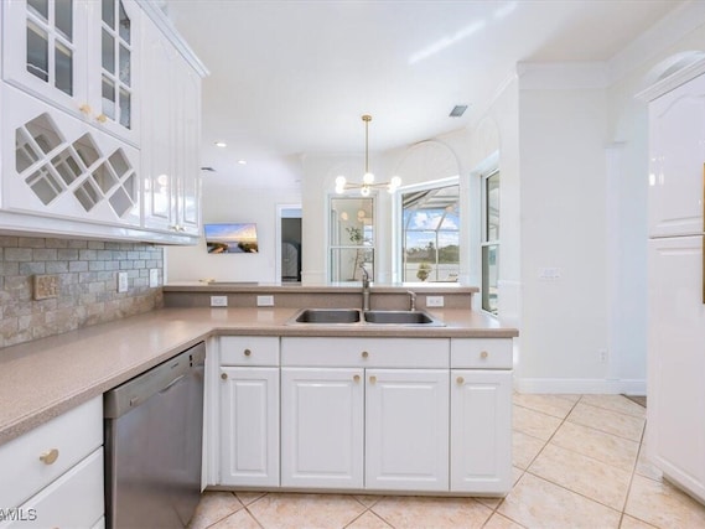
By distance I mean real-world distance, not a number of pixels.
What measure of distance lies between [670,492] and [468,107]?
336 cm

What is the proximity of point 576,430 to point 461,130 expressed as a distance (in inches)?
129

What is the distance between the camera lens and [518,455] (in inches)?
79.8

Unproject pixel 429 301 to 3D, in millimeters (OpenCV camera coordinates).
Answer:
(499, 242, 2189)

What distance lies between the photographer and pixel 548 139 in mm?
2909

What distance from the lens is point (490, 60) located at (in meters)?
2.72

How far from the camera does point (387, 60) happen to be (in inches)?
105

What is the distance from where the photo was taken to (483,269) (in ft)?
12.7

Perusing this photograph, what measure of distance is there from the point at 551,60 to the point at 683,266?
209cm

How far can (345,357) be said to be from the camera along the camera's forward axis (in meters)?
1.58

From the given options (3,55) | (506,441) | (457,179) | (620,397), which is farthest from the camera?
(457,179)

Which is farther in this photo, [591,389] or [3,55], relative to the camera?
[591,389]

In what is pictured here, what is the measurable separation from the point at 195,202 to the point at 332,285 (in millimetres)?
1010

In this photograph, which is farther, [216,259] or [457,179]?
[216,259]

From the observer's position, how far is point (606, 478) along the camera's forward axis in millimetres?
1826

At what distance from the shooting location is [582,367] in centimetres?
292

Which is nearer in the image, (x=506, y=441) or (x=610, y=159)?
(x=506, y=441)

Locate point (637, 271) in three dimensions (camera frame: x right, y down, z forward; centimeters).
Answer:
(243, 6, 289)

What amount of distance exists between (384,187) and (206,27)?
3.05 meters

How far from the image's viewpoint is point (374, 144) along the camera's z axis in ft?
15.2

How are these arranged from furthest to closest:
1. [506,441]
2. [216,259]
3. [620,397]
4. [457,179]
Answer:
[216,259], [457,179], [620,397], [506,441]

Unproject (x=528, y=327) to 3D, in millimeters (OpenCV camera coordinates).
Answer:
(1512, 543, 2905)

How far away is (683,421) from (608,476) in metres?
0.50
